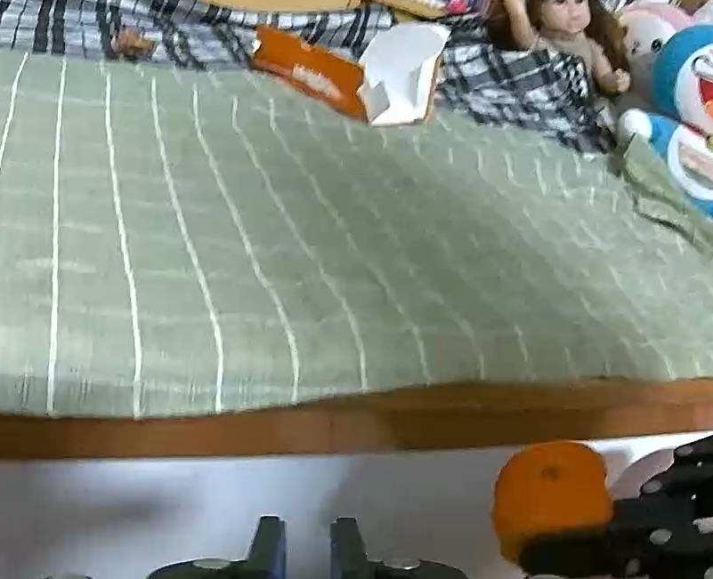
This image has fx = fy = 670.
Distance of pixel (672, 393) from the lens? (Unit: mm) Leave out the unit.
365

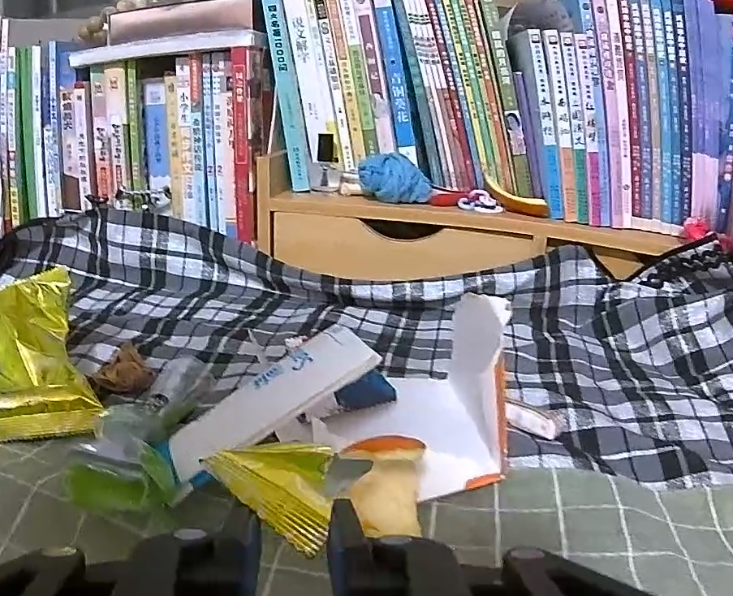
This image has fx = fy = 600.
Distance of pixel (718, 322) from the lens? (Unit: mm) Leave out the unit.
424

